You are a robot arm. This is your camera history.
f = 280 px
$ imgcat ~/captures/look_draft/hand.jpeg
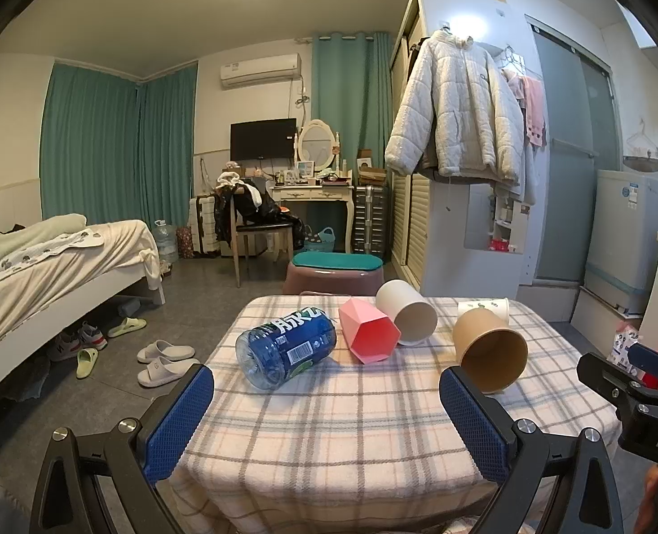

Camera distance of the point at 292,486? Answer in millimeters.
171 millimeters

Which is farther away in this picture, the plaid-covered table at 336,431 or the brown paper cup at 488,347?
the brown paper cup

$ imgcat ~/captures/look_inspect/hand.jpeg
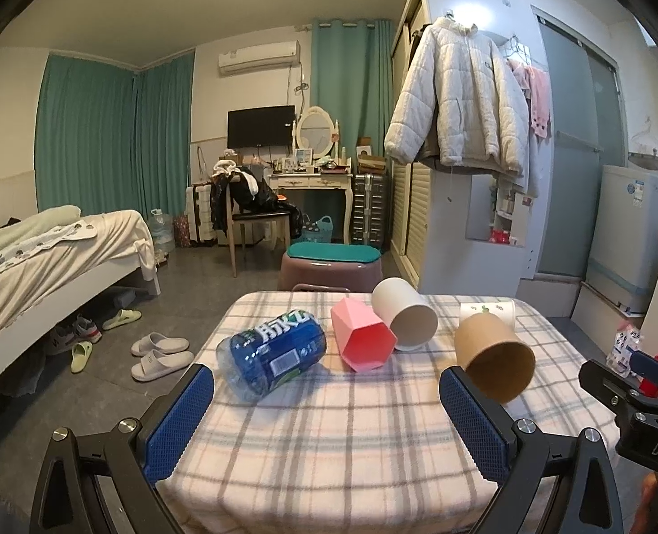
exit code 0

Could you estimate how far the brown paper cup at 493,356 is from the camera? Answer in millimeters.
284 millimeters

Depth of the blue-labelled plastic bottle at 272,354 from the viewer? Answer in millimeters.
256 millimeters

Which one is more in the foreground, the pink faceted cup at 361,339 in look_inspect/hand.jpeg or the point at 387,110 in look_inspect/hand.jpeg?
the pink faceted cup at 361,339 in look_inspect/hand.jpeg

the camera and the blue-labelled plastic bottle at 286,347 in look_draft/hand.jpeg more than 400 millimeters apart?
no

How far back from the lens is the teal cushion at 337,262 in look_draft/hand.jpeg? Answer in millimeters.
933 millimeters

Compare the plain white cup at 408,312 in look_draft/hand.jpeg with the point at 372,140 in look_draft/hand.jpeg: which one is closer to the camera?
the plain white cup at 408,312 in look_draft/hand.jpeg

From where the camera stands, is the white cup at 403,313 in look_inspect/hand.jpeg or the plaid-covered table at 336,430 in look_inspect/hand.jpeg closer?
the plaid-covered table

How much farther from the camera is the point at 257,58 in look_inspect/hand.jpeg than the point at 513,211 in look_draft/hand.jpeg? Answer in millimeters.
854 millimeters

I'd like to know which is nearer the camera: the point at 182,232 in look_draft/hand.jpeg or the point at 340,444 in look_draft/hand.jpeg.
the point at 340,444 in look_draft/hand.jpeg

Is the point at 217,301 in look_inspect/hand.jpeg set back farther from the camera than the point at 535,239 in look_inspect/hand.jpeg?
yes

